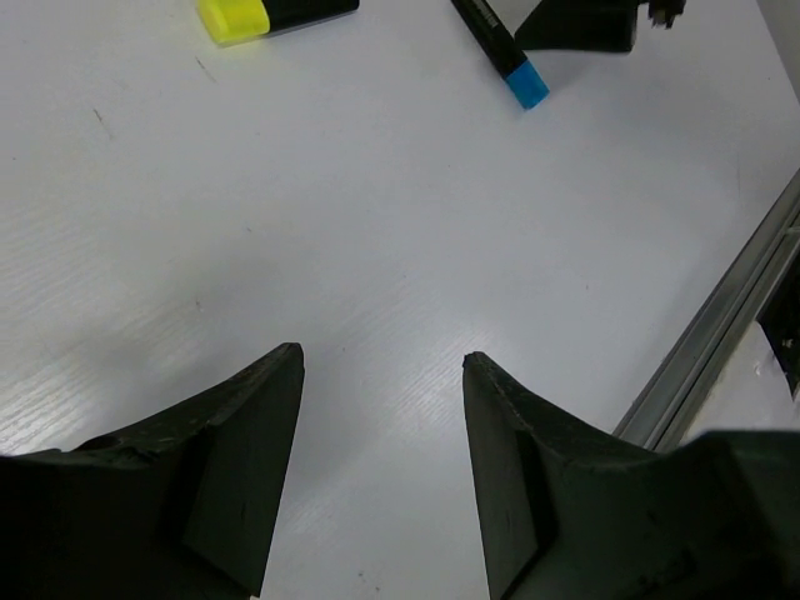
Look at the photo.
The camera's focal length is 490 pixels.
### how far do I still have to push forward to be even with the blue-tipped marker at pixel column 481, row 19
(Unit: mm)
approx. 326 mm

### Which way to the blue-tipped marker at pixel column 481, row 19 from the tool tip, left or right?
right

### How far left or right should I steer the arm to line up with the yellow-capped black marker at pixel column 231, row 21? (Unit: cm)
left by 9.0 cm

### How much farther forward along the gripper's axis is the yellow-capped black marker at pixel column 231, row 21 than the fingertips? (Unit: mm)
approx. 213 mm

